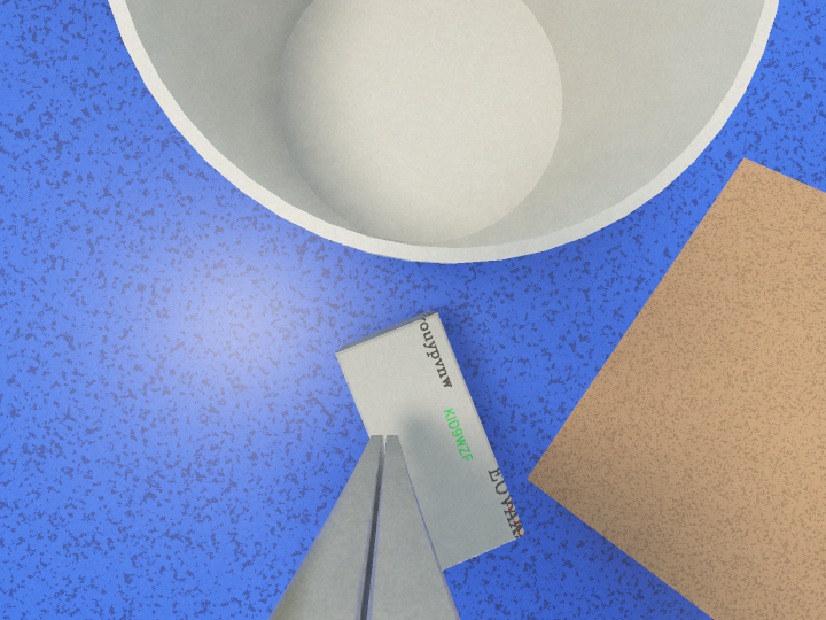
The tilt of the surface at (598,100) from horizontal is 81 deg.
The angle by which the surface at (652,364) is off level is 22 deg.
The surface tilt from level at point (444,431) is 0 deg.
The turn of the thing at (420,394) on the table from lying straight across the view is 68 deg.
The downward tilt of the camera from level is 87 deg.
